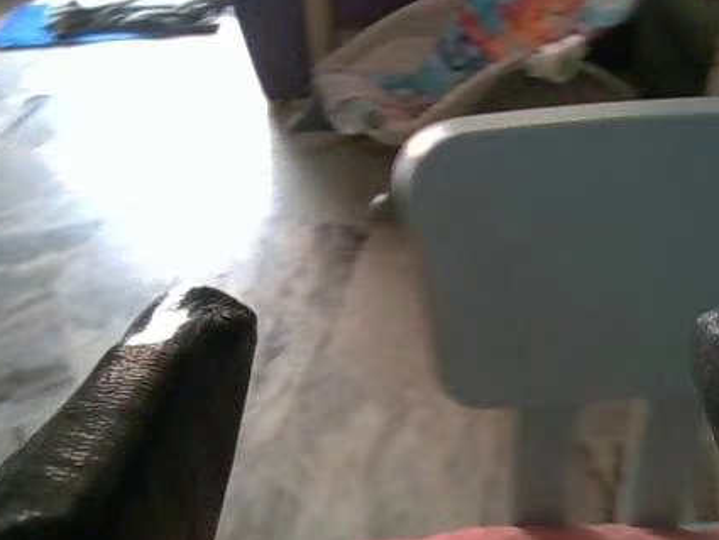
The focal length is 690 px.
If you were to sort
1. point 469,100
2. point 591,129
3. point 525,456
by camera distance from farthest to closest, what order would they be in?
point 469,100 → point 525,456 → point 591,129

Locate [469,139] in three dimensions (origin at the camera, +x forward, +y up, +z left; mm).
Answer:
(326, 62, -53)

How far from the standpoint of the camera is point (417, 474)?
0.86 m

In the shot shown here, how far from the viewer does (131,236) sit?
4.132 ft

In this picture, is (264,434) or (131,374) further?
(264,434)

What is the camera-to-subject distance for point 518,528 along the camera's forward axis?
1.457ft

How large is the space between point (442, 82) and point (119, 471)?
1311mm

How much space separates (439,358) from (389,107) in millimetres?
883

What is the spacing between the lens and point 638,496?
0.45 meters

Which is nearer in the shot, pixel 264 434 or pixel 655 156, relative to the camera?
pixel 655 156

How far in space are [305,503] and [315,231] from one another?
529mm

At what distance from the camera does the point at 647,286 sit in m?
0.36

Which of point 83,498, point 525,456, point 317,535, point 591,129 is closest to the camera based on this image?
point 83,498

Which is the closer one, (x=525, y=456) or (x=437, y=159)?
(x=437, y=159)

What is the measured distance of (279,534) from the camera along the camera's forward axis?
0.82m

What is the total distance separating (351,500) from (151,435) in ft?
2.69

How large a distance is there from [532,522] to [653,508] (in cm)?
8.6

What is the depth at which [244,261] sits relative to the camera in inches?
46.73

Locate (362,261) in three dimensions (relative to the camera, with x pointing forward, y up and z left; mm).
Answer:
(1168, 13, -8)

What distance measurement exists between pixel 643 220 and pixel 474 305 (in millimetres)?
97

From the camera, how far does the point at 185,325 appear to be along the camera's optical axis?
83mm

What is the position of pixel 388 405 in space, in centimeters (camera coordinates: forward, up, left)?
(94.1, -18.5, -4.1)

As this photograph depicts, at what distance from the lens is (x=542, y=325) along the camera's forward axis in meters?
0.37
